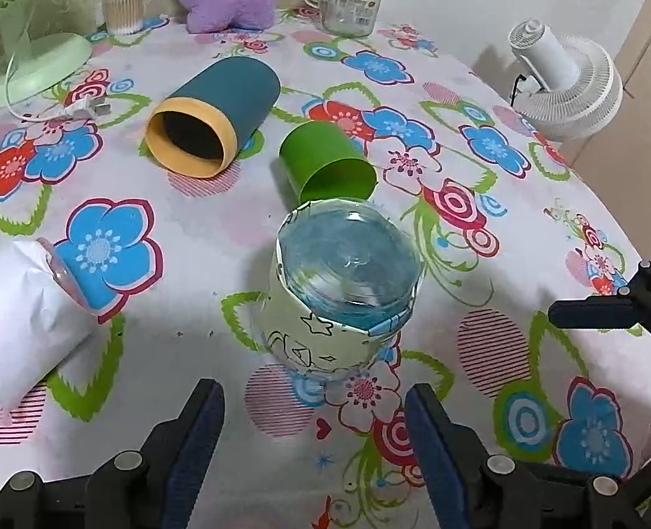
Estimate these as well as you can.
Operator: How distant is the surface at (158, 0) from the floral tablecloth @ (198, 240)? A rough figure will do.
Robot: Roughly 46cm
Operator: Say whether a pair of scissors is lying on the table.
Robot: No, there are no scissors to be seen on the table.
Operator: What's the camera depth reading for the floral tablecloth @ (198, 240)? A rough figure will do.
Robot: Roughly 23cm
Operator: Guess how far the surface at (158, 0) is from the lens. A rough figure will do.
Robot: Roughly 43cm
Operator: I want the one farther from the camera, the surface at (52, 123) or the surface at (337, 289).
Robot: The surface at (52, 123)
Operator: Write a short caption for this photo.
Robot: Robot gripper over cups on flowered cloth
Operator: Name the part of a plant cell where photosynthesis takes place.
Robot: Photosynthesis takes place in the chloroplasts.
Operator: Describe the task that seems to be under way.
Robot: A robot seems to be picking up or sorting cups on a table.
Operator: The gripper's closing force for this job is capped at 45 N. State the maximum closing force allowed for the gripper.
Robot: The closing force may be at most 45 N.
